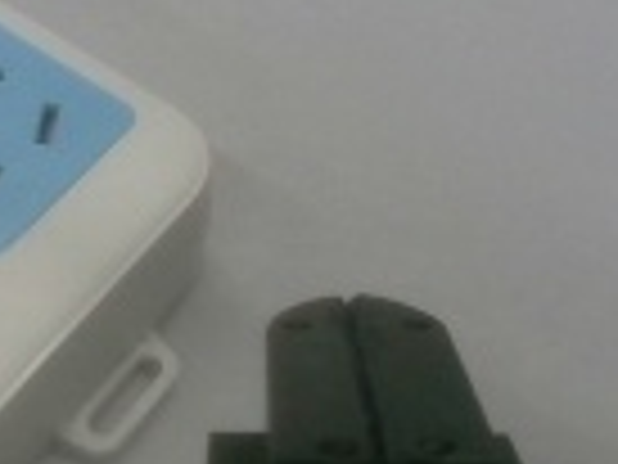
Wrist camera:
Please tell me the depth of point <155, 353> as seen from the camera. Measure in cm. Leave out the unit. 15.6
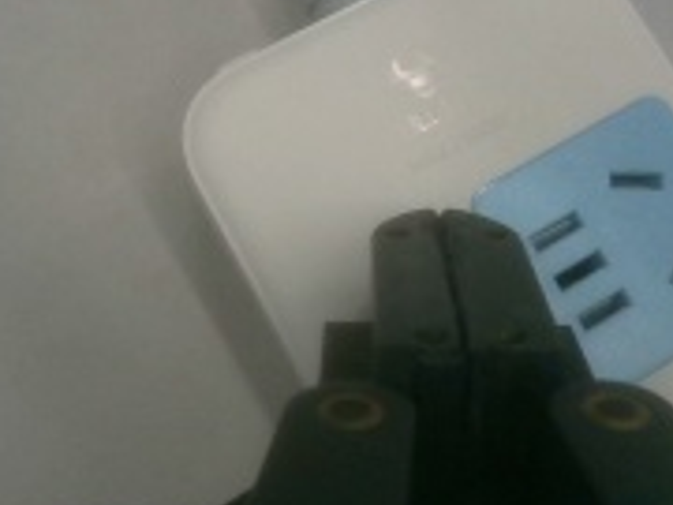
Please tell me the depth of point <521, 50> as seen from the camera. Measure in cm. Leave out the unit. 11.5
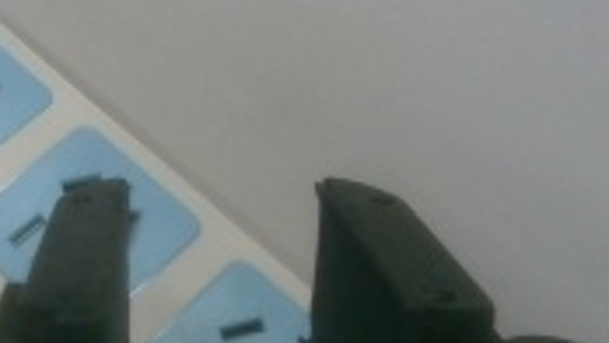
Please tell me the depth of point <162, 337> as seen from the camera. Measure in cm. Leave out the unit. 13.1
